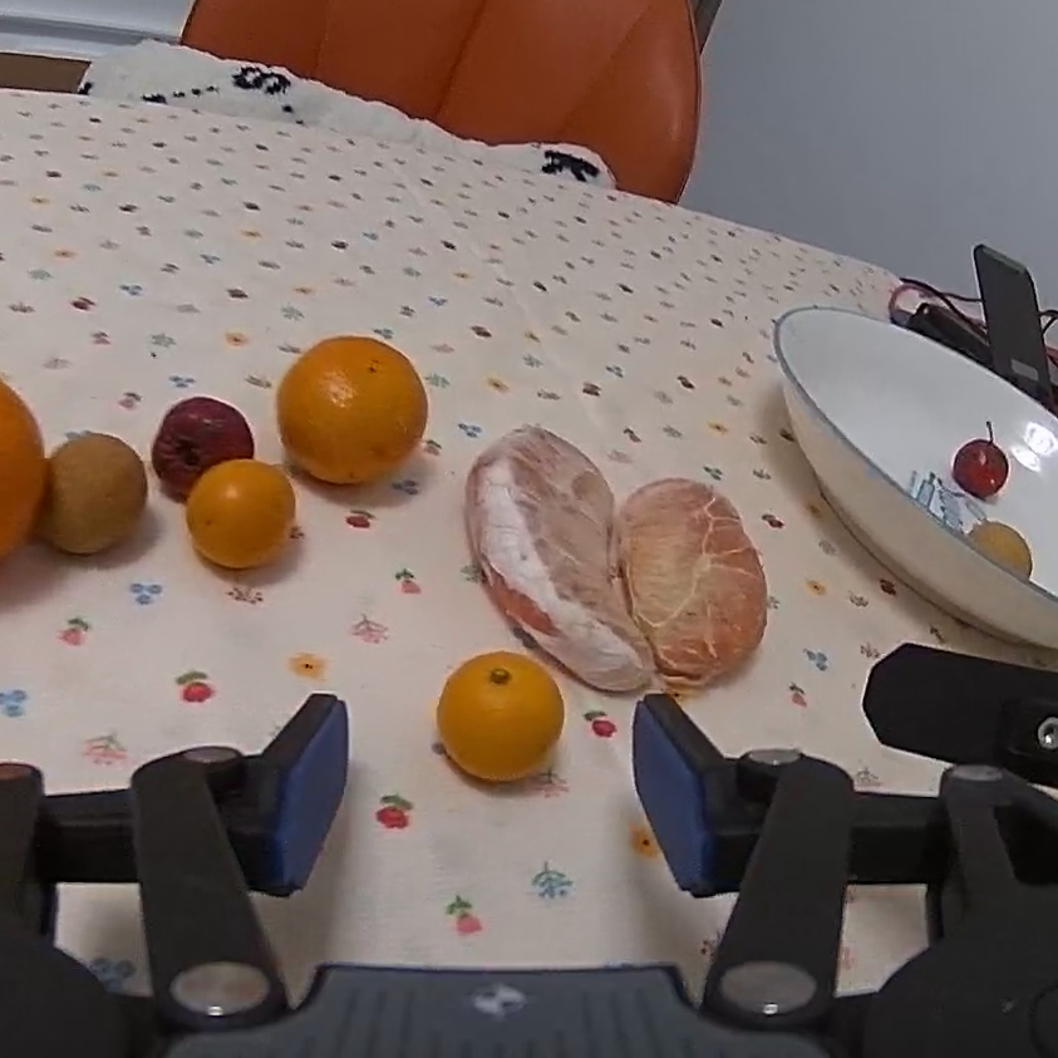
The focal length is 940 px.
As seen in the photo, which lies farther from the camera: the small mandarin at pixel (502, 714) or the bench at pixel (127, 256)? the bench
